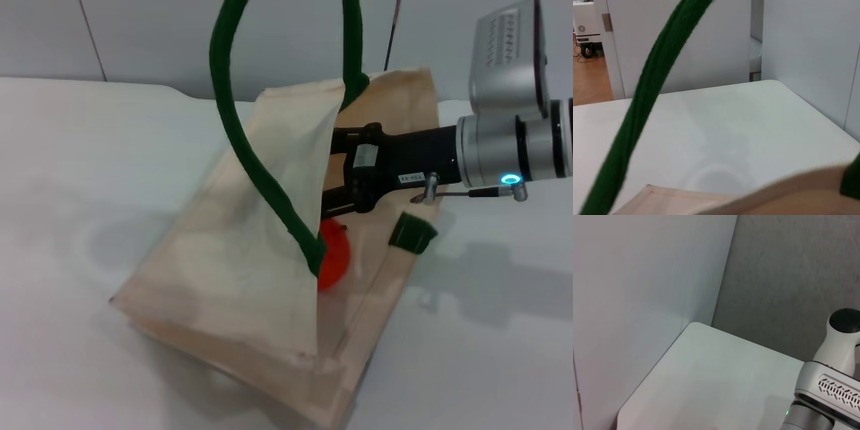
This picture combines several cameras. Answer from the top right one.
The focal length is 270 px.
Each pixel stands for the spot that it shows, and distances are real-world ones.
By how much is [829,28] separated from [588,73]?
2401 mm

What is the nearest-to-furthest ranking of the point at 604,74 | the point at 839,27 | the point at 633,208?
the point at 633,208, the point at 839,27, the point at 604,74

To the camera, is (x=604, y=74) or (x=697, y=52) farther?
(x=604, y=74)

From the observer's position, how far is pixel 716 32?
0.76 meters

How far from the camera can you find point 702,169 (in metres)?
0.46

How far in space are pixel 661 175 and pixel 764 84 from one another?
1.434 ft

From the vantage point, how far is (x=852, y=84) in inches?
20.74

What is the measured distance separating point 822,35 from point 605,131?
1.658 ft

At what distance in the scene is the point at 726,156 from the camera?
49.3cm

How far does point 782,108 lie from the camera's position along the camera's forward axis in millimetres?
647

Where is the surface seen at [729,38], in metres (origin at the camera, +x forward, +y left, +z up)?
(0.776, -0.028, 0.200)

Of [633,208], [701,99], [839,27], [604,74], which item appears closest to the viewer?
[633,208]

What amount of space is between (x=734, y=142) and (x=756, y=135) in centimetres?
5.0

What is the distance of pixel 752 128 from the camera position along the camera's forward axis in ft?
1.88

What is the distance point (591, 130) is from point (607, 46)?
0.733 feet

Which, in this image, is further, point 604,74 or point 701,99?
point 604,74

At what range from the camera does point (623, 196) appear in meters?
0.42

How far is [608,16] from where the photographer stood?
2.141 feet

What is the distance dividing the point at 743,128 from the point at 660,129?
0.18 m

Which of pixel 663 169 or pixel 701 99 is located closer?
pixel 663 169

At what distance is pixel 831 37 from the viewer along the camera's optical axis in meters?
0.56

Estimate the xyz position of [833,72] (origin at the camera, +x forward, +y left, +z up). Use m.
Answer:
(0.572, -0.238, 0.074)

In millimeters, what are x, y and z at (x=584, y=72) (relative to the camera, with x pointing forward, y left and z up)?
(2534, 1244, 336)
